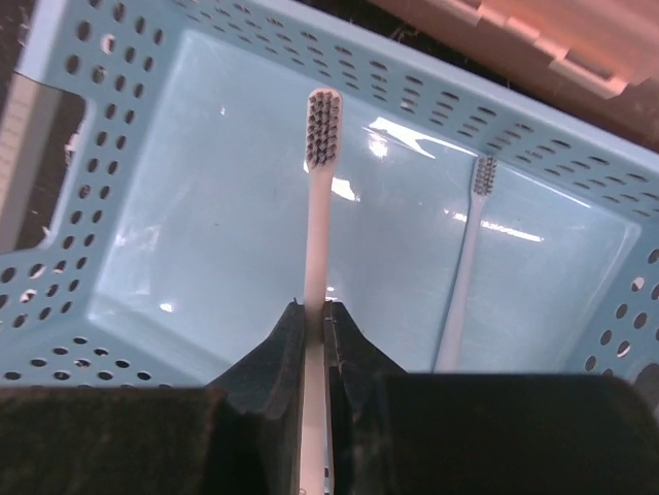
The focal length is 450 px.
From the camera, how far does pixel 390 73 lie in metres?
0.174

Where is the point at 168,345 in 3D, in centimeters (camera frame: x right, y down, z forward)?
(-10.0, 6.1, 27.3)

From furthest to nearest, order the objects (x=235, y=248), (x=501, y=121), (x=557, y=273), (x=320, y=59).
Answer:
(x=235, y=248)
(x=557, y=273)
(x=320, y=59)
(x=501, y=121)

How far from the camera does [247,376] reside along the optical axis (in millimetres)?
81

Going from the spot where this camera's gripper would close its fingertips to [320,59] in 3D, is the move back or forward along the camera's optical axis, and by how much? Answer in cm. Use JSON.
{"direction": "forward", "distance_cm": 4.8}

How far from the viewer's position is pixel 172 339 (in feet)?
0.896

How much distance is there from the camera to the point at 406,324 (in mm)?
250

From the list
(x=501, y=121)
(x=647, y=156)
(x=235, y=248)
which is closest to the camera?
(x=647, y=156)

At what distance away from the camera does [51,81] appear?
0.185 m

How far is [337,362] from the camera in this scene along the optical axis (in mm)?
90

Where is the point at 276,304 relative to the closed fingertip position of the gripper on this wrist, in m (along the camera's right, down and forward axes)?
(-0.021, 0.014, 0.112)

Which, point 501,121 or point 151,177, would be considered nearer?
point 501,121

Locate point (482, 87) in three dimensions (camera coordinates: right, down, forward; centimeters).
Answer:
(5.3, -5.5, 15.4)

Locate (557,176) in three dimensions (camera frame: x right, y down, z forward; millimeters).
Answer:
(109, -34, 215)

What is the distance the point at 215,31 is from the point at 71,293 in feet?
0.554

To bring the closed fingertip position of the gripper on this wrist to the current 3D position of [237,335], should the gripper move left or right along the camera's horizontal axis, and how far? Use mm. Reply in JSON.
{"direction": "left", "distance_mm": 45}

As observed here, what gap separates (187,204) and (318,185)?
0.150 meters

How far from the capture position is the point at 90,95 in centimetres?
20.7

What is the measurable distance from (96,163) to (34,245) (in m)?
0.051

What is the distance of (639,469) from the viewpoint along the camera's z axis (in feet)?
0.098

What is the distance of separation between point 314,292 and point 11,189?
148 mm

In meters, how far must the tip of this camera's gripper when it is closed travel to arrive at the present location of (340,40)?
0.097

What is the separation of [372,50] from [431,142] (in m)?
0.087

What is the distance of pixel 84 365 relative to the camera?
0.809 ft

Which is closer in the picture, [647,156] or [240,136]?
[647,156]

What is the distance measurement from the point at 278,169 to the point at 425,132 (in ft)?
0.269

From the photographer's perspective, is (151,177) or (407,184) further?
(151,177)
